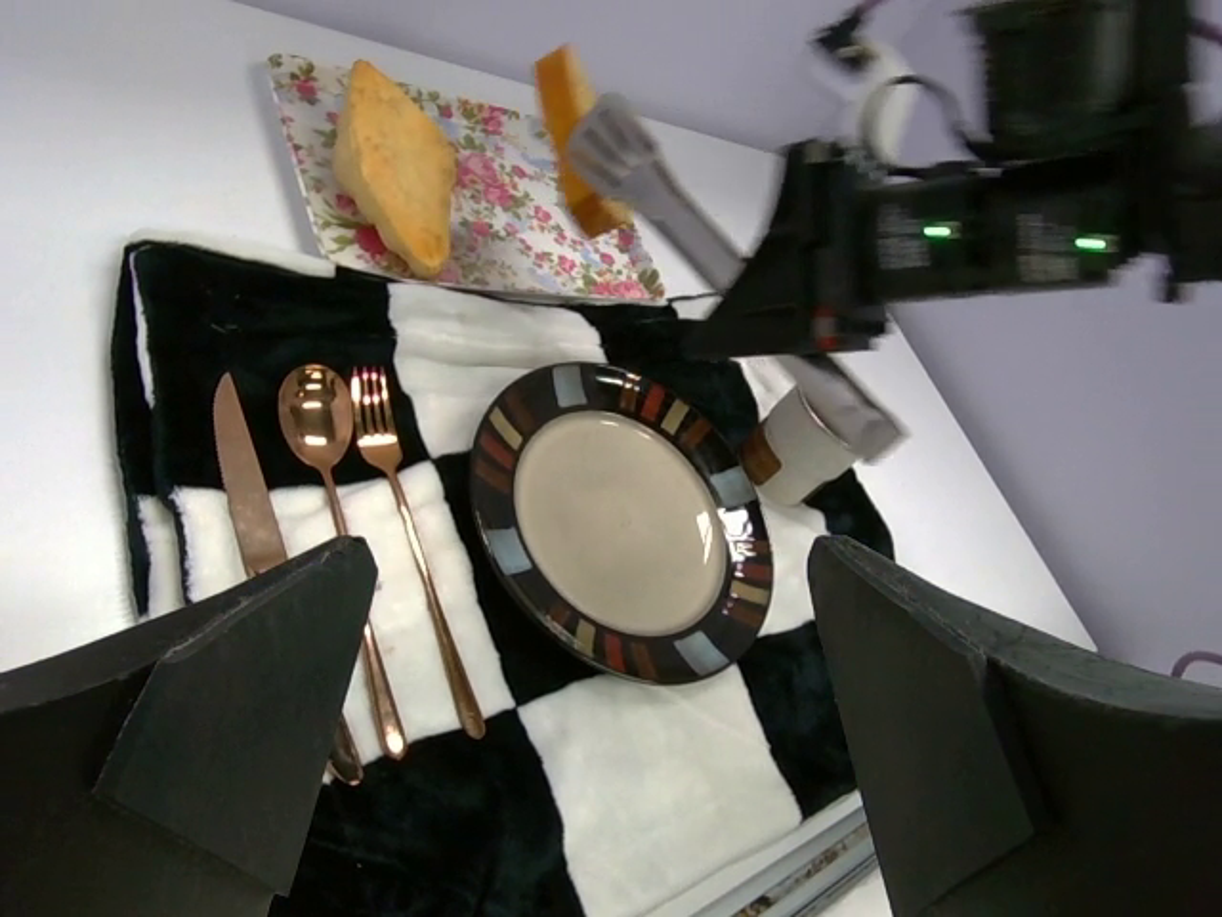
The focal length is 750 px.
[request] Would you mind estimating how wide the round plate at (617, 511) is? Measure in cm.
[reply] Approx. 22 centimeters.
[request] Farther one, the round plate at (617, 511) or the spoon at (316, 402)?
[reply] The round plate.
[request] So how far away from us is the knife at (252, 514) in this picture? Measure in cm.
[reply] Approx. 36 centimeters.
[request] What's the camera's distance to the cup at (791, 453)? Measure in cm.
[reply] Approx. 55 centimeters.
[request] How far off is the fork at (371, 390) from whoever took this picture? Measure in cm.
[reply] Approx. 43 centimeters.
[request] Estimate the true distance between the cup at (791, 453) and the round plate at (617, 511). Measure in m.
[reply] Approx. 0.15 meters.
